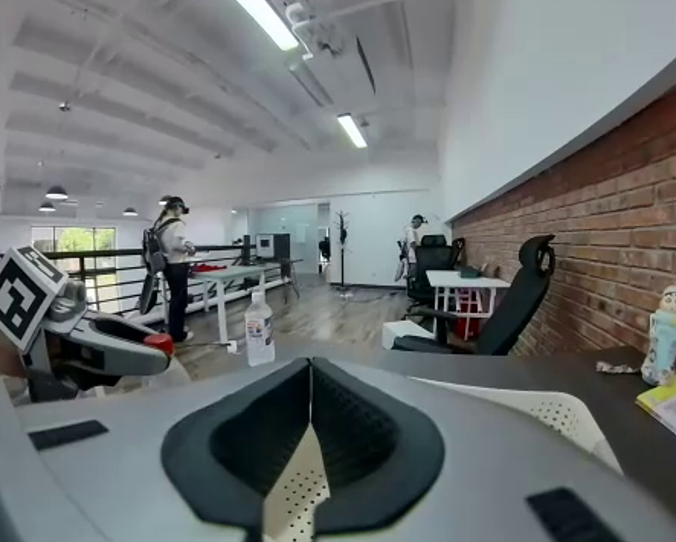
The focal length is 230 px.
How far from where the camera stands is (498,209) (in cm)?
176.4

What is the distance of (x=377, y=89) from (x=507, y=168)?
2501 millimetres

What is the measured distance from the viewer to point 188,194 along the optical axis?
5.781m

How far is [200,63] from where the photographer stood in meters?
1.944

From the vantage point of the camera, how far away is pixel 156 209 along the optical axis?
4610mm

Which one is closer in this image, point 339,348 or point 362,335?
point 339,348

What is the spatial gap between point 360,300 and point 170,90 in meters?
4.902

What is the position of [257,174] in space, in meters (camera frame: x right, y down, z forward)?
(-1.966, -2.356, 5.102)

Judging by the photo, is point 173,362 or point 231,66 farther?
point 231,66

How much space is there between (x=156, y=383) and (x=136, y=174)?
708.2 centimetres

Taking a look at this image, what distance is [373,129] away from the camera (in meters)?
3.905

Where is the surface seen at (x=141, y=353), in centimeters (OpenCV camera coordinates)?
(-18.1, 8.3, 16.7)

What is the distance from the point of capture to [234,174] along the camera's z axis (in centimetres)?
522.0

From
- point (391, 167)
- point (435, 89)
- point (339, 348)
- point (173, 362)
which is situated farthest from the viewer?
point (391, 167)

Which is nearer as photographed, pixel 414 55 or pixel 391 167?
pixel 414 55

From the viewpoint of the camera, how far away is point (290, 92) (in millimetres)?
2959

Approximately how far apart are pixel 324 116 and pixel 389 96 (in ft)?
4.744

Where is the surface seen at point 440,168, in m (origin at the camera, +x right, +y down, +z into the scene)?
(2.149, -2.051, 4.317)

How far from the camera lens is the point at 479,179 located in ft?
5.977

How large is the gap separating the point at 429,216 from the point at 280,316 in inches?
138.11

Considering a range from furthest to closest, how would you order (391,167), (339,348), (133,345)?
(391,167)
(339,348)
(133,345)

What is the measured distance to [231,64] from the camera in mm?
2142

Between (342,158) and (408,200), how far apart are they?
1.768m
